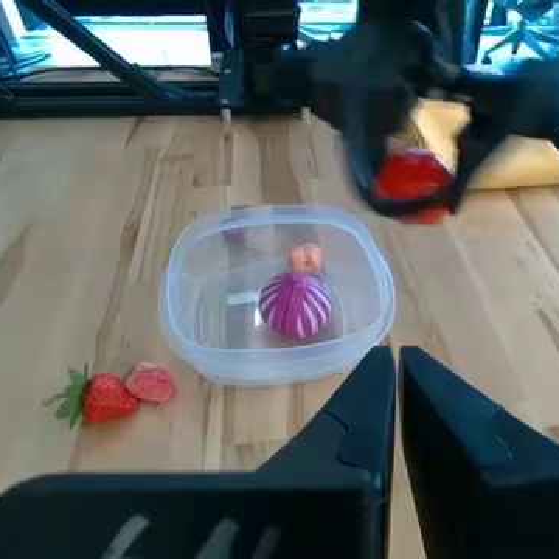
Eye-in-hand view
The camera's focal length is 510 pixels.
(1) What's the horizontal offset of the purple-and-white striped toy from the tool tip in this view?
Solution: Around 5 centimeters left.
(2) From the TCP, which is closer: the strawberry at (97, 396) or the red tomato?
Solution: The answer is the red tomato.
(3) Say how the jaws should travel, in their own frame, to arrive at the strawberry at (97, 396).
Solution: Go 18 centimeters left, 13 centimeters down and 19 centimeters forward.
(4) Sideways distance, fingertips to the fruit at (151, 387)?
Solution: That's 15 centimeters left.
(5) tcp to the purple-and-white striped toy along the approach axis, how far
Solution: Close to 26 centimeters.
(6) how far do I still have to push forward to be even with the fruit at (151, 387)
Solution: Approximately 21 centimeters.
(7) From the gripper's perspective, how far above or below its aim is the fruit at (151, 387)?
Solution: Target offset 14 centimeters down.
